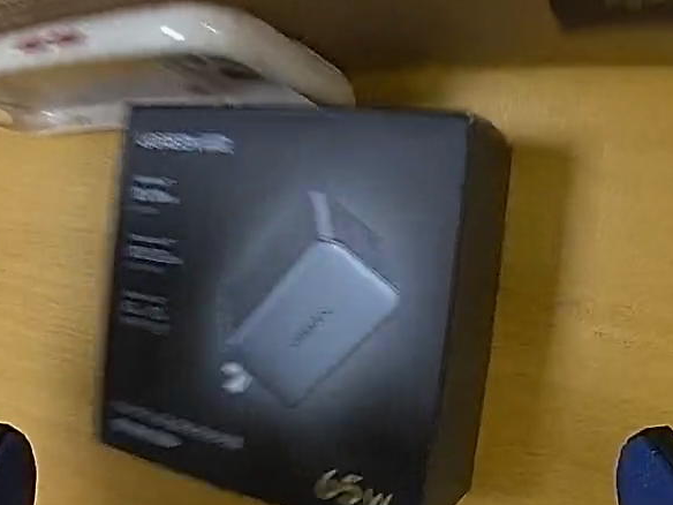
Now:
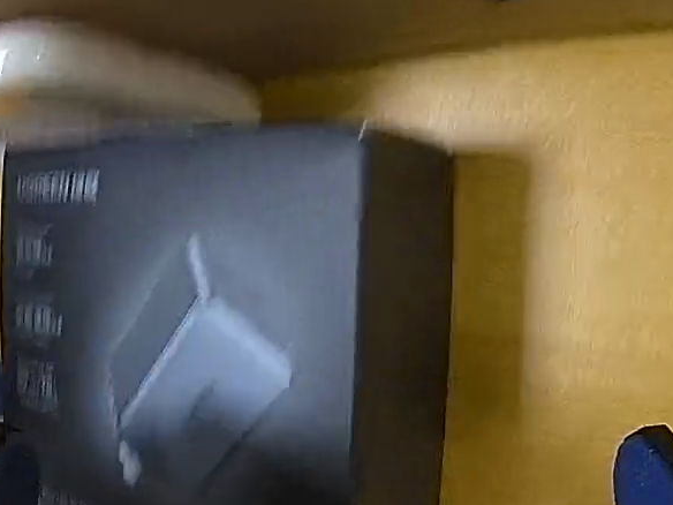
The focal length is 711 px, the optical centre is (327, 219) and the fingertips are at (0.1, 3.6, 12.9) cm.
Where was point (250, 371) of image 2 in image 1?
[361, 302]
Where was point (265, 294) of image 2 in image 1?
[380, 242]
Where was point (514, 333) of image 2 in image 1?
[553, 294]
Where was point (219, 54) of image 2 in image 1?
[324, 49]
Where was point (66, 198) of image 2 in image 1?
[197, 152]
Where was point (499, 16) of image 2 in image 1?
[563, 44]
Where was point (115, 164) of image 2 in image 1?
[248, 129]
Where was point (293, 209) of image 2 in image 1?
[407, 176]
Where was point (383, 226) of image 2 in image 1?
[474, 198]
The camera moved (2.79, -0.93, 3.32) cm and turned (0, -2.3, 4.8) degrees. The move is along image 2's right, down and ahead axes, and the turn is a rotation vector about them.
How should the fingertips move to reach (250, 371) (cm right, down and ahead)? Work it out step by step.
In image 1: (361, 302)
Lens distortion: small
With the camera's turn undone = (361, 302) rotated by (0, 2.3, -4.8) degrees = (396, 298)
Parallax in x = 396 - 250 = 146 px
Pixels from centre = 396 - 327 = 69 px
Depth = (focal length * move right - pixels from centre * move ahead) / parallax = (711 * 2.79 - 69 * 3.32) / 146 = (1983.69 - 229.08) / 146 = 1754.61 / 146 = 12.0 cm
Right of the camera = (x - centre x) * depth / focal length = (250 - 327) * 12.0 / 711 = -1.3 cm
Down from the camera = (y - centre y) * depth / focal length = (371 - 219) * 12.0 / 711 = 2.6 cm
From the fingertips = (right, down, depth) - fingertips = (-1.3, 2.6, 12.0) - (0.1, 3.6, 12.9) = (-1.4, -1.0, -0.9) cm
Between the fingers? maybe
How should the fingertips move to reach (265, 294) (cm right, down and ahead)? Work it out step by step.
In image 1: (380, 242)
Lens distortion: small
With the camera's turn undone = (380, 242) rotated by (0, 2.3, -4.8) degrees = (411, 236)
Parallax in x = 411 - 265 = 146 px
Pixels from centre = 411 - 327 = 84 px
Depth = (focal length * move right - pixels from centre * move ahead) / parallax = (711 * 2.79 - 84 * 3.32) / 146 = (1983.69 - 278.88) / 146 = 1704.81 / 146 = 11.7 cm
Right of the camera = (x - centre x) * depth / focal length = (265 - 327) * 11.7 / 711 = -1.0 cm
Down from the camera = (y - centre y) * depth / focal length = (294 - 219) * 11.7 / 711 = 1.2 cm
From the fingertips = (right, down, depth) - fingertips = (-1.0, 1.2, 11.7) - (0.1, 3.6, 12.9) = (-1.1, -2.4, -1.2) cm
Between the fingers? no
